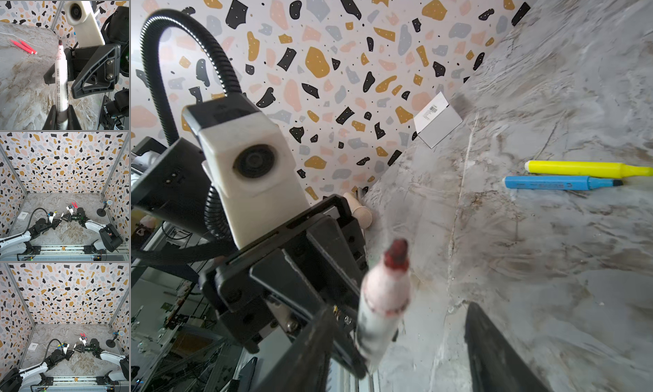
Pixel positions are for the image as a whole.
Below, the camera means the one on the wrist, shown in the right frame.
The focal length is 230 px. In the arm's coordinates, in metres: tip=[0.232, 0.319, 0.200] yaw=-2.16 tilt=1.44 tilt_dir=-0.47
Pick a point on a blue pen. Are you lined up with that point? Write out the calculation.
Blue pen: at (556, 184)
Where the gripper would land if lowered vertically: (401, 316)
Offset right in the picture ≈ 0.089 m
Offset up in the picture ≈ 0.167 m
Picture right, in the arm's axes = (cos(yaw), sin(yaw)) = (cos(-2.16), sin(-2.16)) = (-0.556, -0.831)
Picture up, in the arm's axes = (-sin(yaw), cos(yaw)) = (0.831, -0.556)
Move = offset right × picture right + offset up × picture up = 0.089 × (-0.556, -0.831) + 0.167 × (0.831, -0.556) = (0.089, -0.167) m
Goal = tip + move = (0.232, 0.319) + (0.089, -0.167) = (0.321, 0.152) m
Length of the move = √(0.089² + (-0.167)²) = 0.189 m
Lined up (within 0.02 m)? 0.189 ≥ 0.02, so no
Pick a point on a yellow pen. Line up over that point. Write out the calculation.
Yellow pen: at (588, 168)
Where the gripper would land if lowered vertically: (401, 316)
Offset right in the picture ≈ 0.123 m
Offset up in the picture ≈ 0.163 m
Picture right, in the arm's axes = (cos(yaw), sin(yaw)) = (cos(-2.16), sin(-2.16)) = (-0.556, -0.831)
Picture up, in the arm's axes = (-sin(yaw), cos(yaw)) = (0.831, -0.556)
Move = offset right × picture right + offset up × picture up = 0.123 × (-0.556, -0.831) + 0.163 × (0.831, -0.556) = (0.067, -0.193) m
Goal = tip + move = (0.232, 0.319) + (0.067, -0.193) = (0.299, 0.126) m
Length of the move = √(0.067² + (-0.193)²) = 0.204 m
Lined up already (within 0.02 m)? 0.204 ≥ 0.02, so no
